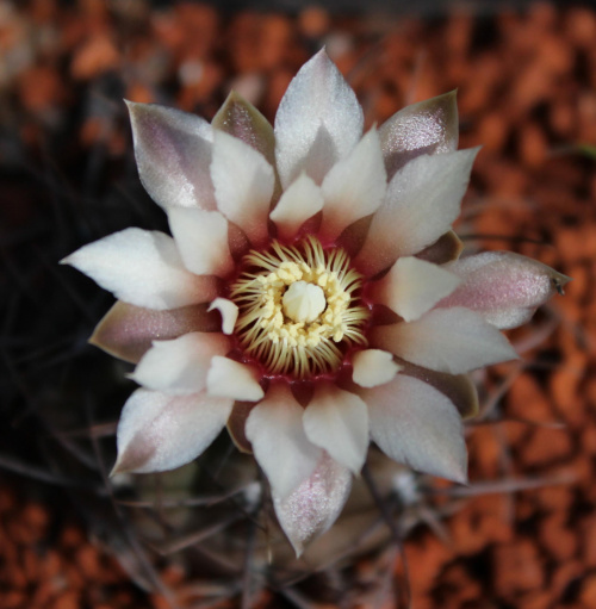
Prompt: Please estimate how far the flower center disc at 298,308 lies from pixel 321,167.
Response: That's roughly 1.4 cm.

Prompt: Given 7 cm, is pixel 445,209 nearer the camera than that? Return a boolean.
Response: false

Prompt: Camera-to-flower center disc at 298,308 range?
Response: Depth: 12.5 cm.

Prompt: Find the depth of the pink-tinged petal at 142,269.
Response: It's roughly 11.5 cm from the lens.

Prompt: Tell me how far into the scene the white stigma at 303,302 sits, measured from the camera.
Response: Its depth is about 12.4 cm.

Prompt: The white stigma at 303,302 and the pink-tinged petal at 142,269: distance?
Response: About 1.8 cm, straight-line.

Prompt: What distance is the white flower at 305,294 from the camera at?
Response: Close to 12.4 cm.

